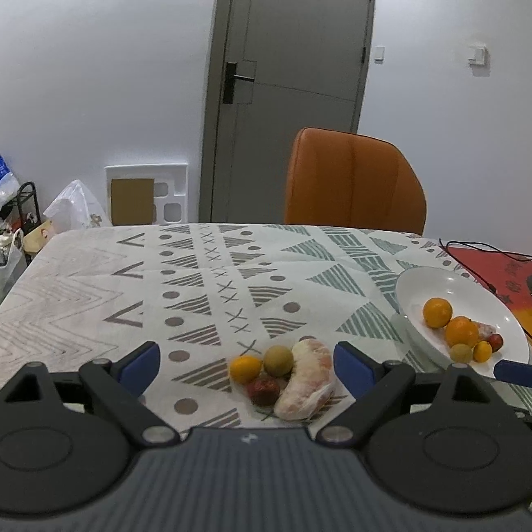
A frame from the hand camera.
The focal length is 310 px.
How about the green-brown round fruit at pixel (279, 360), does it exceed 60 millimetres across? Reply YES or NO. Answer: NO
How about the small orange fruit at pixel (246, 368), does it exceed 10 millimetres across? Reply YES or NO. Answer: YES
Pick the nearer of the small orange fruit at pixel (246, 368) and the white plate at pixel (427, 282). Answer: the small orange fruit
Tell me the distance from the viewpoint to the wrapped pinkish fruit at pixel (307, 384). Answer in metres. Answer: 0.233 metres
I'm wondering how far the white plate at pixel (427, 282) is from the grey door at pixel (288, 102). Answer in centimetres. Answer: 144.2 centimetres
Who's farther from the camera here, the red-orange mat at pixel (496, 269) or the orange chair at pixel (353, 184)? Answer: the orange chair
